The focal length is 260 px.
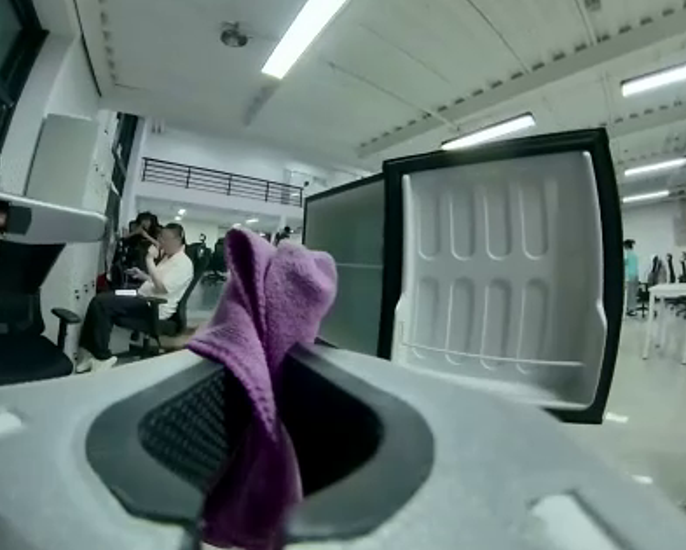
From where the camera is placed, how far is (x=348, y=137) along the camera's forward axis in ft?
11.397

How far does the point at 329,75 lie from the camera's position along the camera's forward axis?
6.943 ft

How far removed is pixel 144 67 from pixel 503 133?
12.577 feet

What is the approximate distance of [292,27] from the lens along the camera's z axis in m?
1.151

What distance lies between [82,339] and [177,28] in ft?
8.584

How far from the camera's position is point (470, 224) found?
1.447 feet

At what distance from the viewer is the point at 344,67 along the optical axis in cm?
200.1

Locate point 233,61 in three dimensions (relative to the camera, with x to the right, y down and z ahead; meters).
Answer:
(-0.922, -1.942, 1.760)

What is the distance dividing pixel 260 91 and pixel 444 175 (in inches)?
107.50

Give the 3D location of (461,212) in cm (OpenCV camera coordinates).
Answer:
(20.6, -9.9, 44.7)

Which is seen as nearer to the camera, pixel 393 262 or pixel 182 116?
pixel 393 262

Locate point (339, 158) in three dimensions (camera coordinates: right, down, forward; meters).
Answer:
(0.004, -1.725, 3.724)

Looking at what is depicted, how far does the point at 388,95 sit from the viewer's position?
2.484 metres

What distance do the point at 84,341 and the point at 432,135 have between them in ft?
13.747

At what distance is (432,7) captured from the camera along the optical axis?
4.386 ft

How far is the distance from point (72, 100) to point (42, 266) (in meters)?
2.509

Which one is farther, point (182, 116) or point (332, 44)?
point (182, 116)

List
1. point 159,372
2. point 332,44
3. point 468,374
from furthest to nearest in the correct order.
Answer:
point 332,44, point 468,374, point 159,372

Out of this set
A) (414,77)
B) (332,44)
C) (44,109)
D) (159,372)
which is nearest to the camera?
(159,372)

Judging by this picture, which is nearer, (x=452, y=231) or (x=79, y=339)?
(x=452, y=231)

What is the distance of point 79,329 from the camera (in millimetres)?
1306

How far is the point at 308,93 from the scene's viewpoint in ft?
7.787

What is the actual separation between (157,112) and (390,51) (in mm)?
2566
